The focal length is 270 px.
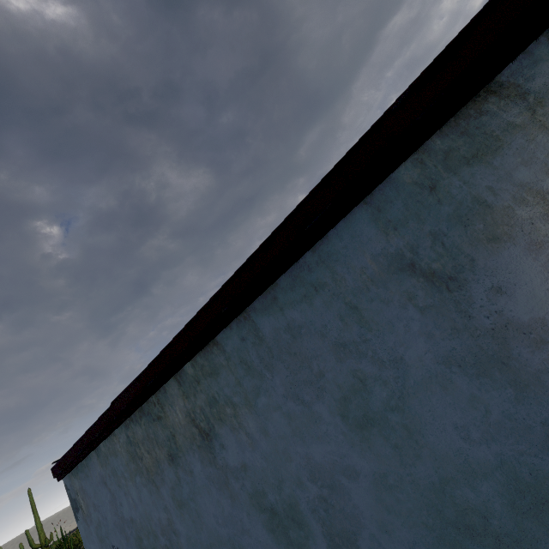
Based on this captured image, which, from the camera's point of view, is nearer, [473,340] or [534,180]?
[534,180]

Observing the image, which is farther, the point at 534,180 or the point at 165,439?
the point at 165,439

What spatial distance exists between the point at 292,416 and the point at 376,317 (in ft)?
3.41

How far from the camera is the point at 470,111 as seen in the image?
54.5 inches

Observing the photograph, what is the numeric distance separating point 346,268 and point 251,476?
78.8 inches

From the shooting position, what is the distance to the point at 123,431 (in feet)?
11.6

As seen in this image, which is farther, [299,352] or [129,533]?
[129,533]

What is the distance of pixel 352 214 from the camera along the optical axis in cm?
174

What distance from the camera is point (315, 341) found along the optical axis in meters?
1.95

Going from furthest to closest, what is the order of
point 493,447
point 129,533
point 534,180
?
point 129,533
point 493,447
point 534,180

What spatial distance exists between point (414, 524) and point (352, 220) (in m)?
1.90

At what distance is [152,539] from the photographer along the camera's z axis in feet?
11.0

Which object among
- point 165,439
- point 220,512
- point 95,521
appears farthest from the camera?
point 95,521

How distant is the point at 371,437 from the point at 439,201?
151cm

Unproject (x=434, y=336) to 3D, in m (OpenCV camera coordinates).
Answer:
(0.90, 0.35, 1.54)

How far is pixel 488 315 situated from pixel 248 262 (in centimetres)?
151

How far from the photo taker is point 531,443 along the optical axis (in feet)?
4.43

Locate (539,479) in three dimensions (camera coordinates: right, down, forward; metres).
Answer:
(1.30, 1.00, 1.34)

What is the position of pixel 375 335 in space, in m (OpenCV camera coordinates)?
(0.63, 0.38, 1.72)

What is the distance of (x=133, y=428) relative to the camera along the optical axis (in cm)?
340

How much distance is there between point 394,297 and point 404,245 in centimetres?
31

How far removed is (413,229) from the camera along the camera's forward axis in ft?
5.13

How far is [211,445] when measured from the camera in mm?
2637
